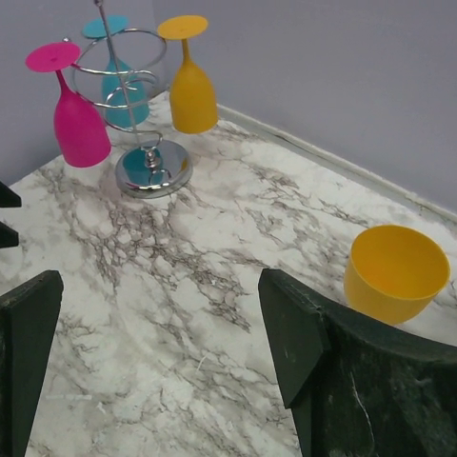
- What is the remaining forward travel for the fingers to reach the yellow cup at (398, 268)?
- 13.0 cm.
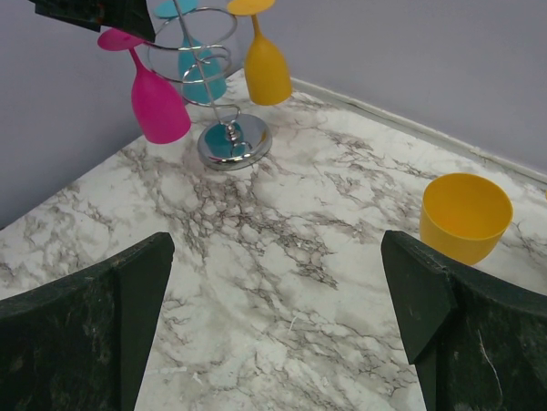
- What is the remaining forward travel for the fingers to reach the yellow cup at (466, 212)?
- 15.2 cm.
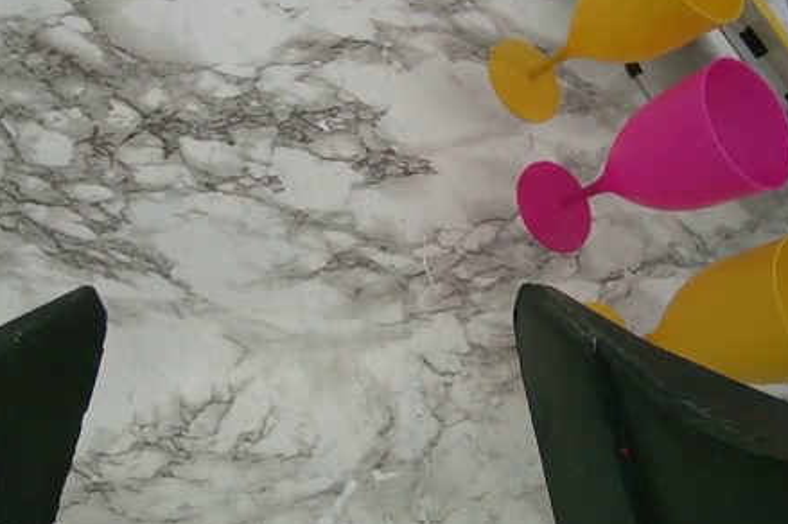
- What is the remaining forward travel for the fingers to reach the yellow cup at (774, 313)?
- 11.4 cm.
